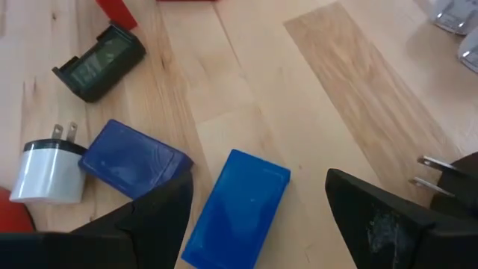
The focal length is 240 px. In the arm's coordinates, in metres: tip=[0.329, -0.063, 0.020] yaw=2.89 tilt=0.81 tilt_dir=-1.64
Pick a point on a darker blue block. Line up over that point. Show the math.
Darker blue block: at (133, 159)
Going straight down, the gripper lands at: (266, 187)
Error right in the image ≈ -0.076 m
Error up in the image ≈ 0.020 m
Image right, in the arm's axes = (cos(yaw), sin(yaw)) = (cos(2.89), sin(2.89)) = (-0.969, 0.249)
Image up, in the arm's axes = (-sin(yaw), cos(yaw)) = (-0.249, -0.969)
Move = error right * image right + error up * image up = -0.076 * (-0.969, 0.249) + 0.020 * (-0.249, -0.969) = (0.069, -0.038) m
Target = tip + move = (0.329, -0.063) + (0.069, -0.038) = (0.398, -0.101) m
Length of the move = sqrt(0.069^2 + (-0.038)^2) = 0.079 m
Lined up before the move (within 0.02 m)? 0.079 >= 0.02, so no
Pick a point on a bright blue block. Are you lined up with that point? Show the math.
Bright blue block: at (237, 209)
Going straight down, the gripper lands at: (266, 187)
Error right in the image ≈ -0.015 m
Error up in the image ≈ -0.011 m
Image right, in the arm's axes = (cos(yaw), sin(yaw)) = (cos(2.89), sin(2.89)) = (-0.969, 0.249)
Image up, in the arm's axes = (-sin(yaw), cos(yaw)) = (-0.249, -0.969)
Move = error right * image right + error up * image up = -0.015 * (-0.969, 0.249) + (-0.011) * (-0.249, -0.969) = (0.017, 0.007) m
Target = tip + move = (0.329, -0.063) + (0.017, 0.007) = (0.346, -0.056) m
Length of the move = sqrt(0.017^2 + 0.007^2) = 0.018 m
Lined up (within 0.02 m)? 0.018 < 0.02, so yes
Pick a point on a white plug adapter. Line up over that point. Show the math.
White plug adapter: at (46, 170)
Going straight down, the gripper lands at: (266, 187)
Error right in the image ≈ -0.121 m
Error up in the image ≈ 0.011 m
Image right, in the arm's axes = (cos(yaw), sin(yaw)) = (cos(2.89), sin(2.89)) = (-0.969, 0.249)
Image up, in the arm's axes = (-sin(yaw), cos(yaw)) = (-0.249, -0.969)
Move = error right * image right + error up * image up = -0.121 * (-0.969, 0.249) + 0.011 * (-0.249, -0.969) = (0.115, -0.041) m
Target = tip + move = (0.329, -0.063) + (0.115, -0.041) = (0.444, -0.104) m
Length of the move = sqrt(0.115^2 + (-0.041)^2) = 0.122 m
Lined up before the move (within 0.02 m)? 0.122 >= 0.02, so no
